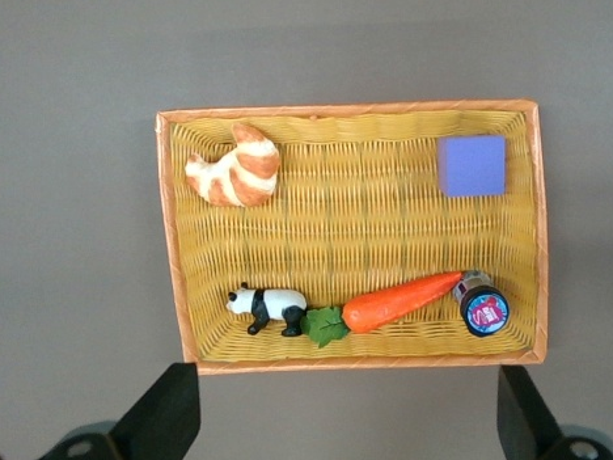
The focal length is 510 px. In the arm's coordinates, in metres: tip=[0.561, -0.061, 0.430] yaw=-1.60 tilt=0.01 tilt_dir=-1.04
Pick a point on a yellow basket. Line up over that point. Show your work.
Yellow basket: at (356, 220)
Where the gripper would land: (367, 227)
Offset right in the image ≈ -0.012 m
Offset up in the image ≈ 0.008 m
Image right, in the arm's axes = (cos(yaw), sin(yaw)) = (cos(-1.60), sin(-1.60)) = (-0.029, -1.000)
Image up, in the arm's axes = (-sin(yaw), cos(yaw)) = (1.000, -0.029)
Move = offset right × image right + offset up × image up = -0.012 × (-0.029, -1.000) + 0.008 × (1.000, -0.029) = (0.008, 0.012) m
Goal = tip + move = (0.561, -0.061) + (0.008, 0.012) = (0.569, -0.049) m
Length of the move = √(0.008² + 0.012²) = 0.014 m
Already lined up (within 0.02 m)? 0.014 < 0.02, so yes
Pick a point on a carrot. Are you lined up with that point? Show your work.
Carrot: at (371, 309)
Where the gripper would land: (367, 227)
Offset right in the image ≈ 0.003 m
Offset up in the image ≈ -0.090 m
Image right, in the arm's axes = (cos(yaw), sin(yaw)) = (cos(-1.60), sin(-1.60)) = (-0.029, -1.000)
Image up, in the arm's axes = (-sin(yaw), cos(yaw)) = (1.000, -0.029)
Move = offset right × image right + offset up × image up = 0.003 × (-0.029, -1.000) + (-0.090) × (1.000, -0.029) = (-0.090, 0.000) m
Goal = tip + move = (0.561, -0.061) + (-0.090, 0.000) = (0.471, -0.061) m
Length of the move = √((-0.090)² + 0.000²) = 0.090 m
Lined up (within 0.02 m)? 0.090 ≥ 0.02, so no
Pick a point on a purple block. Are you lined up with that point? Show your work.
Purple block: at (470, 161)
Where the gripper would land: (367, 227)
Offset right in the image ≈ 0.109 m
Offset up in the image ≈ 0.073 m
Image right, in the arm's axes = (cos(yaw), sin(yaw)) = (cos(-1.60), sin(-1.60)) = (-0.029, -1.000)
Image up, in the arm's axes = (-sin(yaw), cos(yaw)) = (1.000, -0.029)
Move = offset right × image right + offset up × image up = 0.109 × (-0.029, -1.000) + 0.073 × (1.000, -0.029) = (0.070, -0.111) m
Goal = tip + move = (0.561, -0.061) + (0.070, -0.111) = (0.631, -0.172) m
Length of the move = √(0.070² + (-0.111)²) = 0.131 m
Lined up (within 0.02 m)? 0.131 ≥ 0.02, so no
